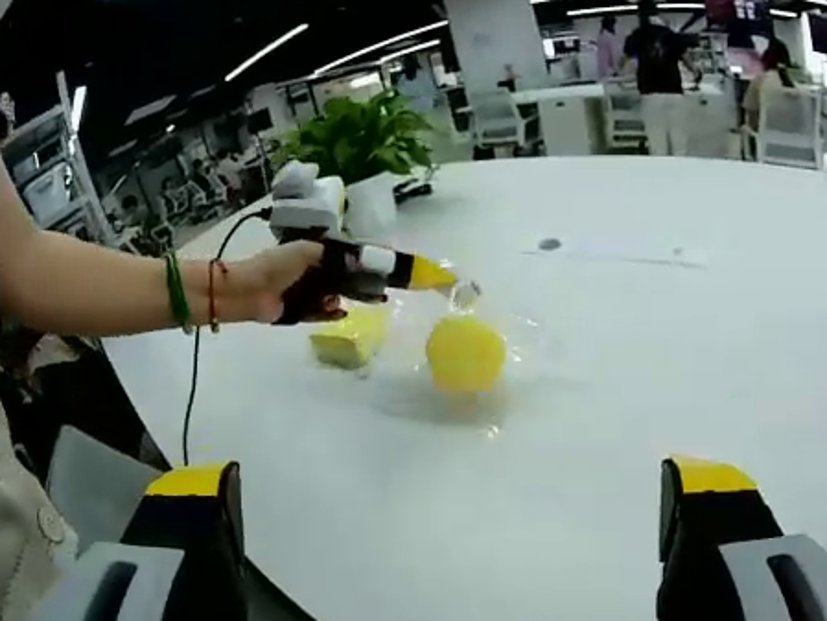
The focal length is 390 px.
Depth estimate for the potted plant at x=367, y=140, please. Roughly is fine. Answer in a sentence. Seen from the camera, the potted plant at x=367, y=140 lies at a depth of 76cm.
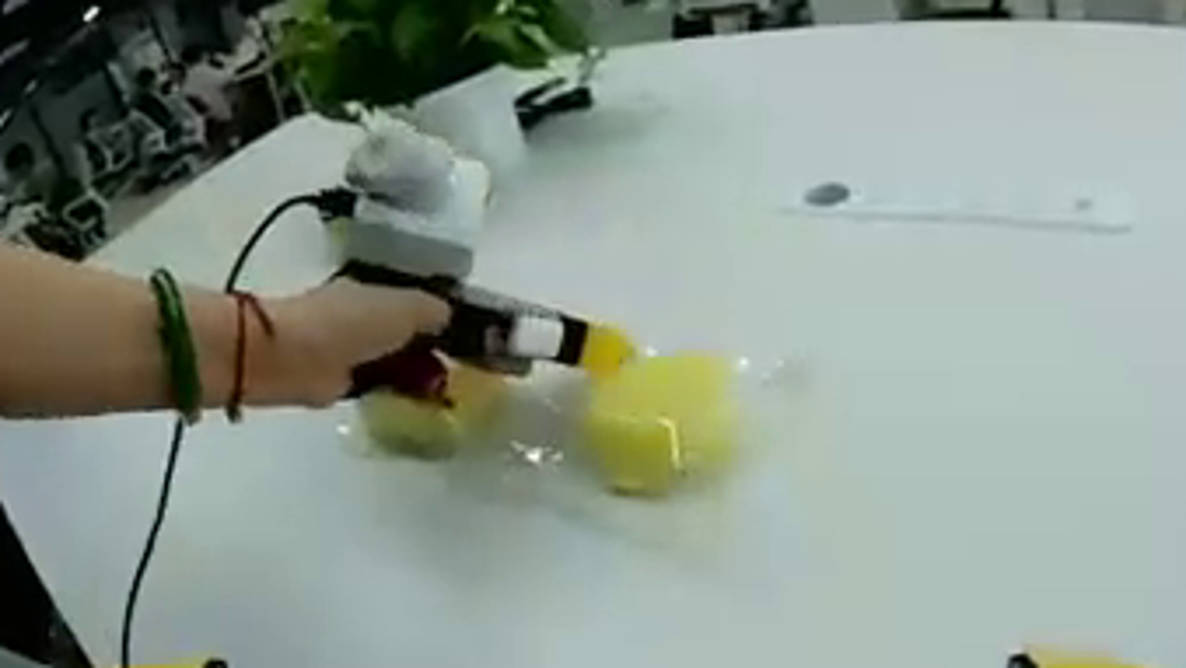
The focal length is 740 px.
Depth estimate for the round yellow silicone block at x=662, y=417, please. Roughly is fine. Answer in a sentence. Seen from the camera, the round yellow silicone block at x=662, y=417 lies at a depth of 36cm.
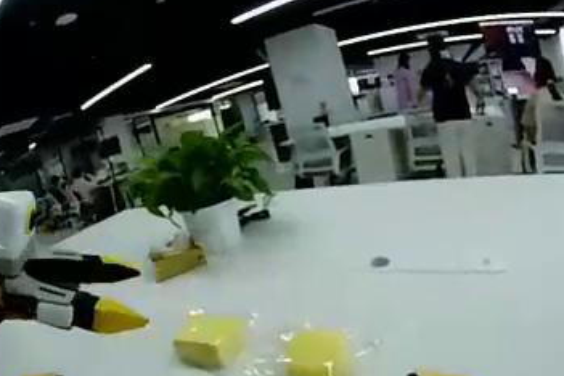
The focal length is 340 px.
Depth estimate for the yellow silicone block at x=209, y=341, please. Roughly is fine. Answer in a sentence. Seen from the camera, the yellow silicone block at x=209, y=341 lies at a depth of 45cm.
